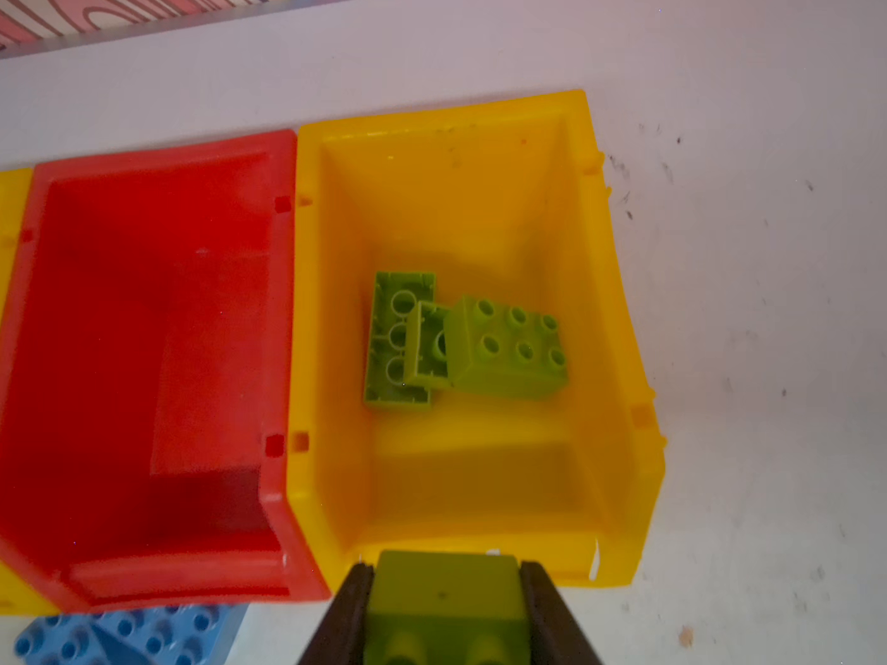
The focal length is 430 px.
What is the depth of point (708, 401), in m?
0.214
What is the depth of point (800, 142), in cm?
24.8
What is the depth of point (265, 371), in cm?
15.8
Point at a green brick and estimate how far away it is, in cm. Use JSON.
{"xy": [447, 626], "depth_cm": 6.9}
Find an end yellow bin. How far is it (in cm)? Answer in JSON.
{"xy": [469, 195], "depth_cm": 21.4}
